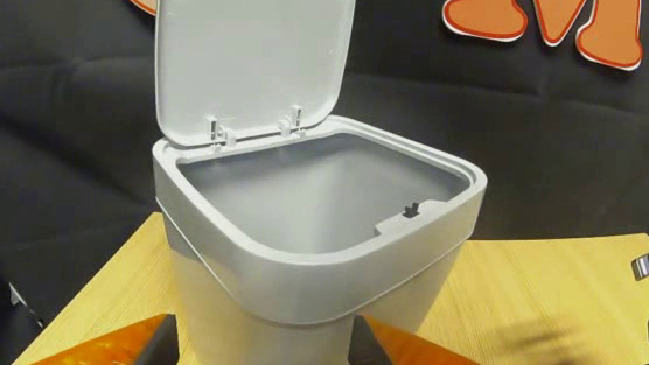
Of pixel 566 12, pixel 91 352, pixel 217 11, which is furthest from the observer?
pixel 566 12

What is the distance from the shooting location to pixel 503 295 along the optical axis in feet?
1.694

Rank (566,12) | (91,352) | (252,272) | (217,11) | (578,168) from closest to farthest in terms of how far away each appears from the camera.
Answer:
(91,352)
(252,272)
(217,11)
(566,12)
(578,168)

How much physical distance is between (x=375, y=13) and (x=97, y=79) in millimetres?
411

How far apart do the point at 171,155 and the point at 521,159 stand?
0.511 meters

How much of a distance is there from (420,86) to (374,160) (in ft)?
0.516

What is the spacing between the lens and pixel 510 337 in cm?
43.4

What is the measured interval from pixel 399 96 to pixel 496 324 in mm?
391

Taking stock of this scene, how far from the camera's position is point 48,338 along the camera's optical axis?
0.366 metres

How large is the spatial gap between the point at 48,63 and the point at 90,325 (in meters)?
0.451

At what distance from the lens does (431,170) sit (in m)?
0.336

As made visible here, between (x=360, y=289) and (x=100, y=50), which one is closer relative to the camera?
(x=360, y=289)

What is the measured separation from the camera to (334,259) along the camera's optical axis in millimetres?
182

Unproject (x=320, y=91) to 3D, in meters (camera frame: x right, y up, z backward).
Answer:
(-0.003, 0.110, -0.390)

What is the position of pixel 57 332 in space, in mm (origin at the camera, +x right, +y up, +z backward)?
(-354, -253, -383)

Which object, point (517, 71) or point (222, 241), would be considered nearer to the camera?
point (222, 241)

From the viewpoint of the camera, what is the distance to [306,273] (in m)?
0.178

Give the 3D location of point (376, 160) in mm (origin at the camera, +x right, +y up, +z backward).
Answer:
(55, 26, -391)

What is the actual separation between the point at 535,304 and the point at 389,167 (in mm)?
370

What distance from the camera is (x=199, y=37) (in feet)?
0.878

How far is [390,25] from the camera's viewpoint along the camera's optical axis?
0.418 meters

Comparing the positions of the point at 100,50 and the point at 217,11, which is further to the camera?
the point at 100,50

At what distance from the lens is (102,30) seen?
16.64 inches
